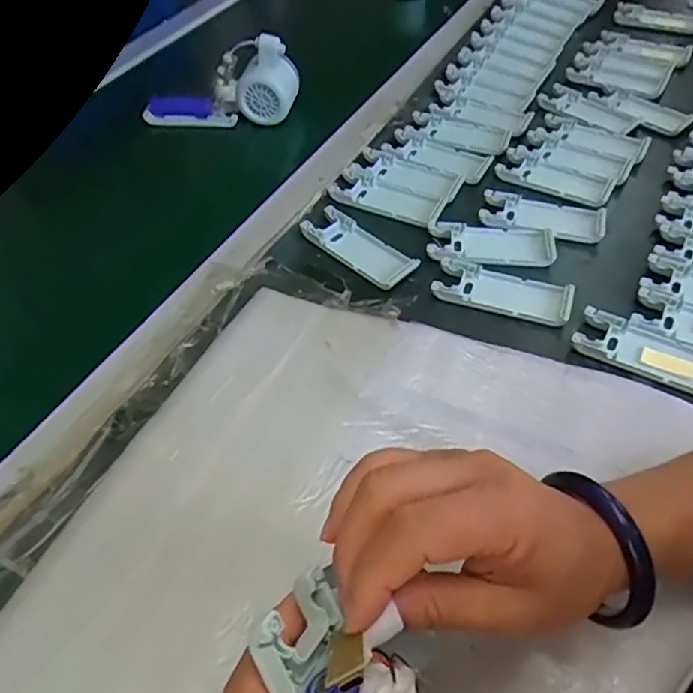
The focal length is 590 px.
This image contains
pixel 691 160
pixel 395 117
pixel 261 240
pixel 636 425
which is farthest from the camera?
pixel 395 117

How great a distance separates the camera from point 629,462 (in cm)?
36.5

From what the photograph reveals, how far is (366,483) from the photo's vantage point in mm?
223

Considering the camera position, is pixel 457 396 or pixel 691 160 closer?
pixel 457 396

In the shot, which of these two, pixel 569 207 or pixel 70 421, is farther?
pixel 569 207

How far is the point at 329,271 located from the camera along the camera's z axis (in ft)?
1.610

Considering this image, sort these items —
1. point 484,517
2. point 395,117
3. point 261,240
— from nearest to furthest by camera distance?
point 484,517
point 261,240
point 395,117

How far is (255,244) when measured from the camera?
1.630 ft

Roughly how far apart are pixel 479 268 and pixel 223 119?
0.338 m

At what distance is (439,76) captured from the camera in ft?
2.200

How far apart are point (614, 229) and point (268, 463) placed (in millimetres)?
366

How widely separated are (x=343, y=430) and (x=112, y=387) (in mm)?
171

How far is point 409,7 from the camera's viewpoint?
0.846m

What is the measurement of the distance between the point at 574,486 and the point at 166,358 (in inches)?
11.17

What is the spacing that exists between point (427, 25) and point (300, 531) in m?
0.799

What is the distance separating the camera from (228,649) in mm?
304

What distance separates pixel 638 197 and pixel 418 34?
0.494 m

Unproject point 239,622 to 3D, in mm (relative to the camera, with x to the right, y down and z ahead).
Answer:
(-57, 147, 311)

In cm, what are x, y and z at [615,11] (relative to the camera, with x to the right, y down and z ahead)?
(34.7, -43.2, 75.7)

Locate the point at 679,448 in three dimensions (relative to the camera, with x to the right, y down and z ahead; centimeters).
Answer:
(20.8, 6.4, 36.7)

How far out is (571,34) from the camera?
0.733 meters

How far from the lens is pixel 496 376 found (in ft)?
1.314

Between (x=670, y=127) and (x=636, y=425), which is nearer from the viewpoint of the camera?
(x=636, y=425)
